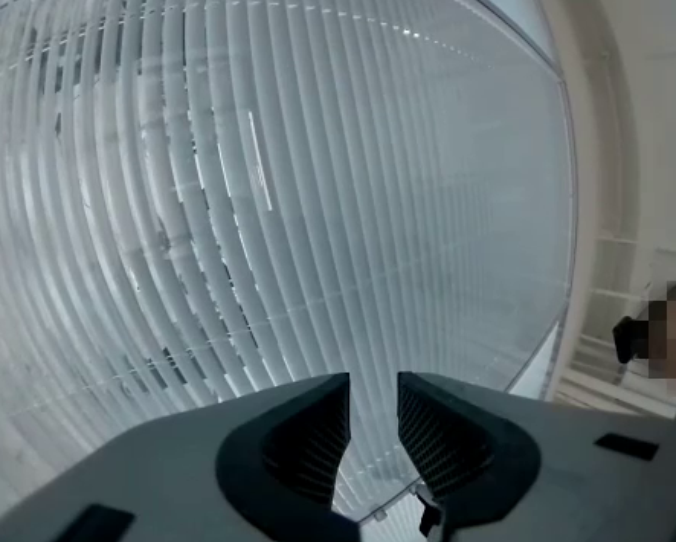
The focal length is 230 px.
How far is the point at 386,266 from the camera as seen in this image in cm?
28.5

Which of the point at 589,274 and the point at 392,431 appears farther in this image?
the point at 589,274

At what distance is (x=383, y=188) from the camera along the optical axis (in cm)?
26.2

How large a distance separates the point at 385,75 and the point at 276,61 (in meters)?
0.135

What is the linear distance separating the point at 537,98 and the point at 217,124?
827 millimetres

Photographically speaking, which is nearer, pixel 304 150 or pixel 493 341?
pixel 304 150

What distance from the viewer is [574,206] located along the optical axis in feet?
2.279

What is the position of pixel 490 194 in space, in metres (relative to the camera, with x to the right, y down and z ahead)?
(0.283, -0.145, 0.360)

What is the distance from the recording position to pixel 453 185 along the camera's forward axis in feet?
1.026

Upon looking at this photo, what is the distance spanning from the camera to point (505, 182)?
381 mm

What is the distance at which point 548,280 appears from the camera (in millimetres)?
608

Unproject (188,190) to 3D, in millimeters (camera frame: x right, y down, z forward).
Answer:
(-131, -68, 180)

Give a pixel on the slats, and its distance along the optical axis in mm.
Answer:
[191,182], 180 mm

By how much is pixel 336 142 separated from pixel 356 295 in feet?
0.570

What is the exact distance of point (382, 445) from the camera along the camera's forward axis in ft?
1.158

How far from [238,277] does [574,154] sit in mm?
1318

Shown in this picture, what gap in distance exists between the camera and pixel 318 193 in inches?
9.06

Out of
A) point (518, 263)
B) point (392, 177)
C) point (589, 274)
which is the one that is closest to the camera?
point (392, 177)
